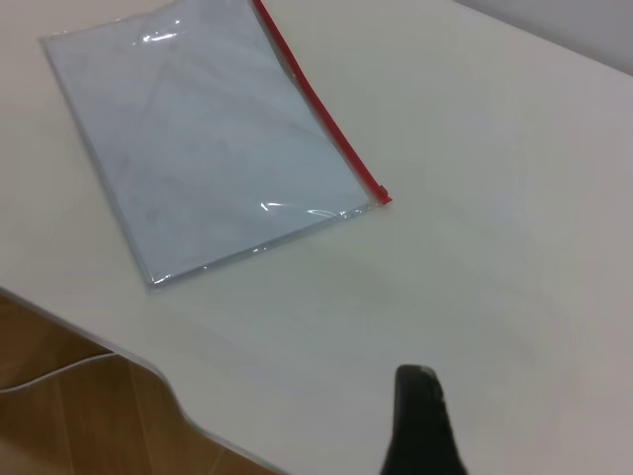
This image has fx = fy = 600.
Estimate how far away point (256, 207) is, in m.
0.55
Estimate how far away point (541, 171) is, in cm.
62.3
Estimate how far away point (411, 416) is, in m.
0.10
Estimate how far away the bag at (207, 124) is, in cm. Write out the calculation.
Actual size: about 23.6 cm
Edge pixels: (97, 173), (307, 81)
Size in pixels = sqrt((307 - 97)^2 + (173 - 81)^2) = 229 px
Distance = focal length * actual size / size in pixels = 600 * 23.6 / 229 = 61.8 cm
